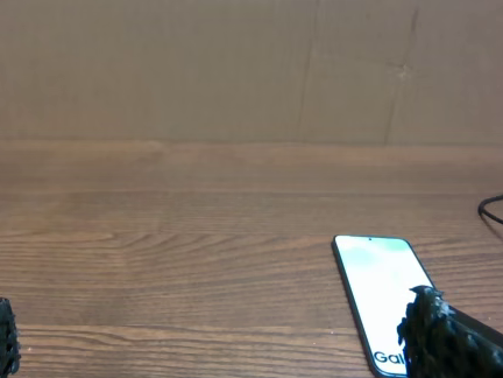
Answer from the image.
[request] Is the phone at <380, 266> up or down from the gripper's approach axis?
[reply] Move the gripper down.
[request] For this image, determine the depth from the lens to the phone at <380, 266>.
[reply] Around 13.6 inches.
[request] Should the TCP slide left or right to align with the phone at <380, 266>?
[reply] Right, no doubt.
